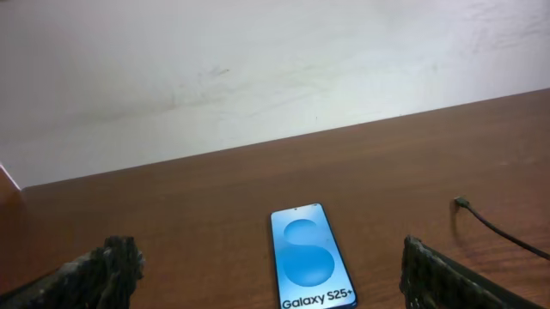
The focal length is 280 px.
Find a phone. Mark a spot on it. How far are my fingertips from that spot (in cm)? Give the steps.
Where the fingertips would meet: at (272, 253), depth ≈ 9.5 cm
Phone: at (314, 280), depth ≈ 28.6 cm
Forward = object depth - fingertip depth = 28.6 - 9.5 = 19.1 cm
Right of the fingertips ≈ 4.1 cm
Down from the fingertips ≈ 9.5 cm
Distance = √(forward² + right² + down²) = √(19.1² + 4.1² + 9.5²) = 21.7 cm
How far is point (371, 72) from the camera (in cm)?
58.8
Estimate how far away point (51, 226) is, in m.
0.476
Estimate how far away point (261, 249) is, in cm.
34.7
